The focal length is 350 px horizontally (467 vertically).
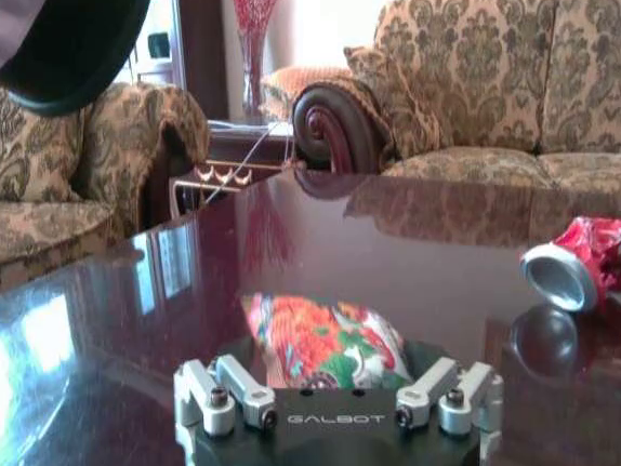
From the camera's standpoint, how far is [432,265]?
390 mm

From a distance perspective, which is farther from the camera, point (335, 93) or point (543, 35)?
point (543, 35)

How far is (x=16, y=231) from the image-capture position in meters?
0.703

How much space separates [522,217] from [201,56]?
7.251ft

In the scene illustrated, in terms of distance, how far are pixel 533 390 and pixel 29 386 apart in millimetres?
327

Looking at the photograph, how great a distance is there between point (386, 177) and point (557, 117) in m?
1.089

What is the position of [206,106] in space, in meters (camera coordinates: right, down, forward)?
(-0.700, -0.636, 2.347)

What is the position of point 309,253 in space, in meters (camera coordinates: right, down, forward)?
(-0.001, 0.018, 0.421)

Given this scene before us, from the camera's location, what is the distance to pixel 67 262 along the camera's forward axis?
731mm

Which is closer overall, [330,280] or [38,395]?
[38,395]

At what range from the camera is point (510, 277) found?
1.183 ft

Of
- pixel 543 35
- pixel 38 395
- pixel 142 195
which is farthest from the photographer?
pixel 543 35

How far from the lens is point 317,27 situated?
2.148 metres

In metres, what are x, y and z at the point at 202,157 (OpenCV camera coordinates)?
(-0.352, -0.186, 1.145)

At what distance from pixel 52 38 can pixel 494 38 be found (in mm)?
1636

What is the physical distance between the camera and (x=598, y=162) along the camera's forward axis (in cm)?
111.6

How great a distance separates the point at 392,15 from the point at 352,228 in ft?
4.771

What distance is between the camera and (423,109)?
1.375 metres

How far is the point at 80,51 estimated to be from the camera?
344 mm

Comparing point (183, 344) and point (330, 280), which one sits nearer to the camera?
point (183, 344)

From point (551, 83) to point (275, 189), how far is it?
1.352m

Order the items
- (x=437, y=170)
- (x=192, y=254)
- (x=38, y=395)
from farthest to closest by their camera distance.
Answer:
1. (x=437, y=170)
2. (x=192, y=254)
3. (x=38, y=395)

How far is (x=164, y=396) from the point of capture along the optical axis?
0.219 m
